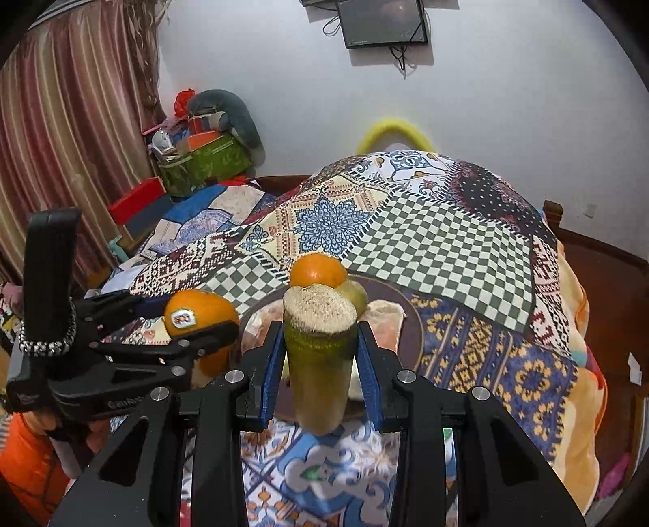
[request] Please report the distance between the lens and pixel (146, 340).
[reply] ~0.259 m
[request] Could you estimate how far pixel (274, 426) is from the camera?
[reply] ~0.184 m
[request] what depth is pixel (412, 289) at
[reply] ~0.282 m
[request] From this vantage point, how far off is pixel (395, 131)?
[reply] ~1.108 m
[request] Please tell me the depth of pixel (327, 420) as seen from the camera.
[reply] ~0.130 m
[request] Which is closest to the camera between pixel (365, 483) and pixel (200, 71)?
[reply] Pixel (365, 483)
